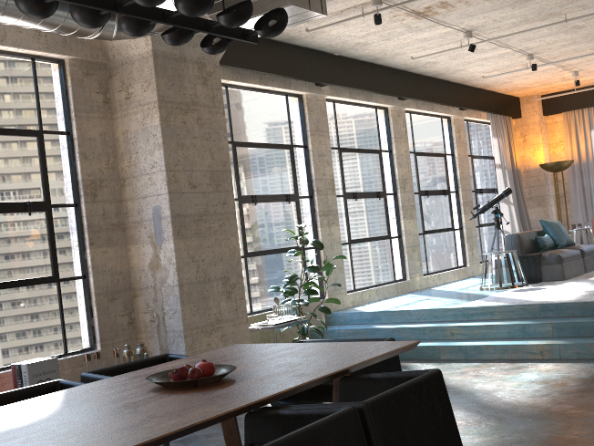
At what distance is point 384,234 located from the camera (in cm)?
1149

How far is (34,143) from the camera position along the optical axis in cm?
662

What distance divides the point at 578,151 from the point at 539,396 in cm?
1058

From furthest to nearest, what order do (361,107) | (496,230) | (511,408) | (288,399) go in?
(496,230) > (361,107) > (511,408) > (288,399)

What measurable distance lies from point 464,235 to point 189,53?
759 cm

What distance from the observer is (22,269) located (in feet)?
20.9

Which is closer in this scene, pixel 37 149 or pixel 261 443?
pixel 261 443

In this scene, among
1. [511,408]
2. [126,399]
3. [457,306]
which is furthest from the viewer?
[457,306]

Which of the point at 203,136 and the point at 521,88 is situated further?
the point at 521,88

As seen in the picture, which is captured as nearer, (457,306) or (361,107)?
(457,306)

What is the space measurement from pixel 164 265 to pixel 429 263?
253 inches

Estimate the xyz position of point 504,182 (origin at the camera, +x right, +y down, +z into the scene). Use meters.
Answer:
(3.76, -0.72, 14.95)

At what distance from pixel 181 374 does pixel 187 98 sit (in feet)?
13.2

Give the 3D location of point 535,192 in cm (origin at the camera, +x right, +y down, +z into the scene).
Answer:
(459, -57, 1589)

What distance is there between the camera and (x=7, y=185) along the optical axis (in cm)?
636

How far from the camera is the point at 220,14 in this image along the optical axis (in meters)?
4.17

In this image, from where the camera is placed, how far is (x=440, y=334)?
8.63 metres

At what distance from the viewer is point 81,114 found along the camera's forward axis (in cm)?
698

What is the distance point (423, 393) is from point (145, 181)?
4.28 m

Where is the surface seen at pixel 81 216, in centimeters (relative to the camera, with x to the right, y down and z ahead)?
(-187, -6, 692)

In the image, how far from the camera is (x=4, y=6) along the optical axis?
5648 mm

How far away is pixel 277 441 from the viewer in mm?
2583

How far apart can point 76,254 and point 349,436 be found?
4496mm
